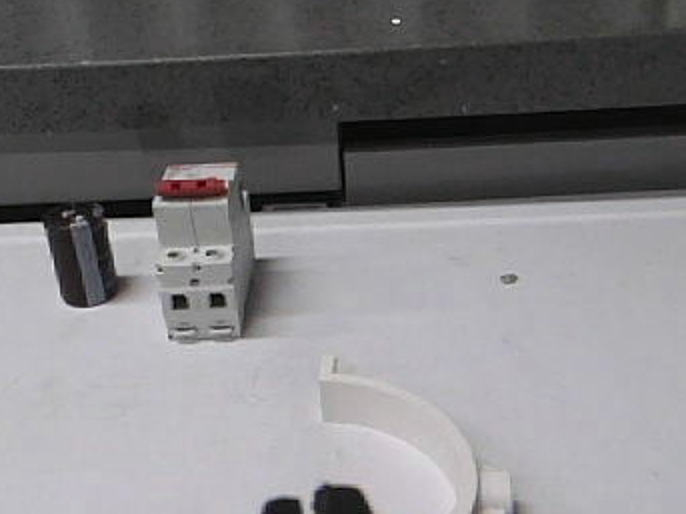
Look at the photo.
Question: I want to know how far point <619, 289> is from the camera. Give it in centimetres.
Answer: 48.6

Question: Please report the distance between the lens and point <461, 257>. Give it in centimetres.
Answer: 52.3

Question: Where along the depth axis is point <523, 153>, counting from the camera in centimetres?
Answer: 56.9

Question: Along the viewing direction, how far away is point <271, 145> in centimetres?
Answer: 56.6

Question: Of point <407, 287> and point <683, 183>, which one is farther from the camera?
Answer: point <683, 183>

